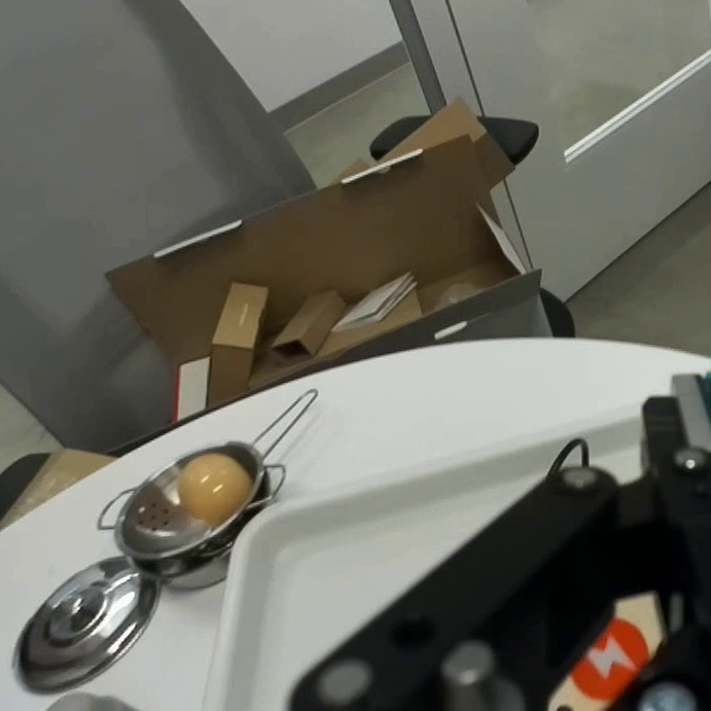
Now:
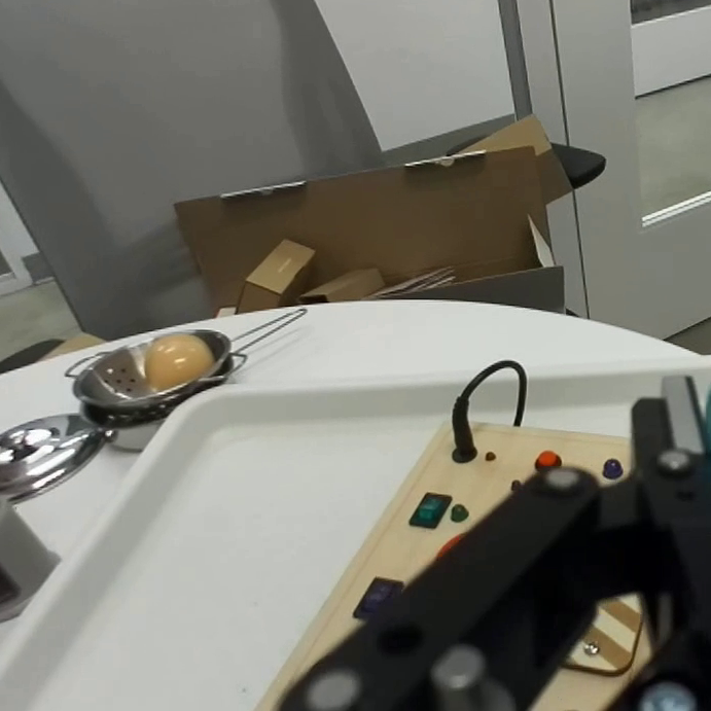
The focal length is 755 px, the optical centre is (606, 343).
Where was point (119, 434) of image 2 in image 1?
[178, 577]
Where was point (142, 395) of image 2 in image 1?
[190, 532]
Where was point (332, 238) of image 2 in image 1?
[281, 269]
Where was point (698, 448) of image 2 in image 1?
on the gripper
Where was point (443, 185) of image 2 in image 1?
[384, 193]
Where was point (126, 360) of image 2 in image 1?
[154, 493]
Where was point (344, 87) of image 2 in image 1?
[242, 99]
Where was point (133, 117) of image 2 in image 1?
[32, 193]
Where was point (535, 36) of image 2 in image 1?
out of view
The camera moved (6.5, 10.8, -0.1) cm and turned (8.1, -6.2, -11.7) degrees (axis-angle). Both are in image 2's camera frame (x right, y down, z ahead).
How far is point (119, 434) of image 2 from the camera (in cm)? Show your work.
In image 1: (178, 577)
Lens distortion: small
Corrected for the turn = (178, 577) rotated by (-8.1, 6.2, 11.7) degrees = (215, 597)
Parallax in y = 597 − 434 = 163 px
Pixels from centre = 597 − 343 = 254 px
Depth = (focal length × move down − pixels from centre × move ahead) / parallax = (755 × 10.8 − 254 × (-0.1)) / 163 = (8154 − (-25.4)) / 163 = 8179.4 / 163 = 50.2 cm
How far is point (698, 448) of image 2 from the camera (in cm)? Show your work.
In image 1: it moves with the camera, so can't triangulate
Depth by eye ≈ 13.5 cm
